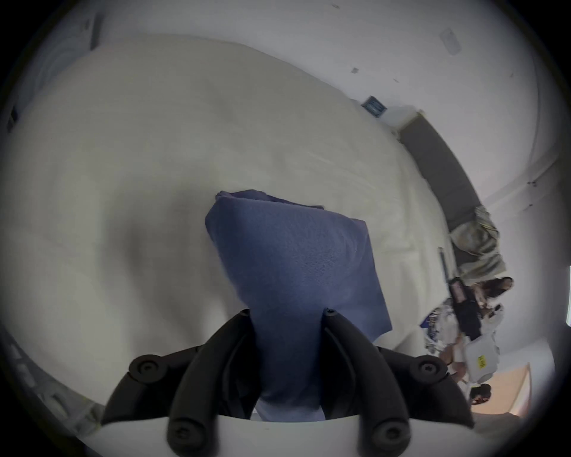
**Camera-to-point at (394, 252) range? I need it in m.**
0.323 m

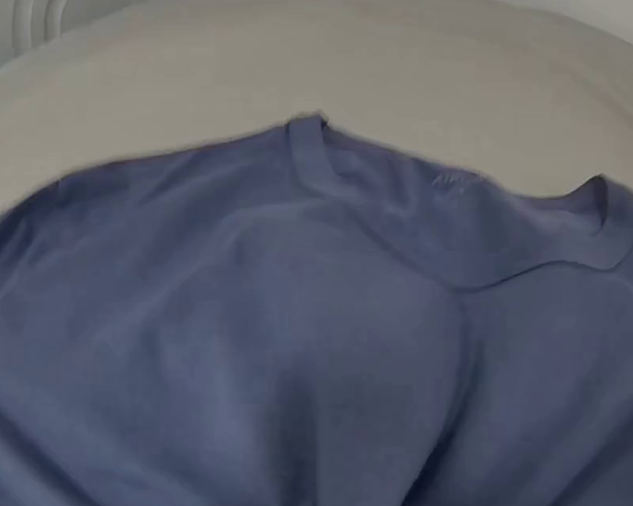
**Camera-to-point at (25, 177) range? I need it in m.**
0.271 m

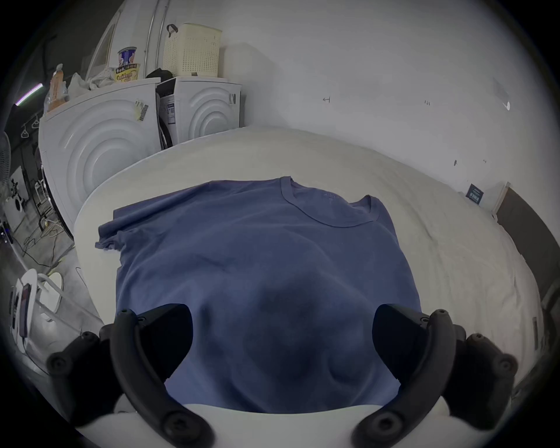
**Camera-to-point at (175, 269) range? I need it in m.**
0.159 m

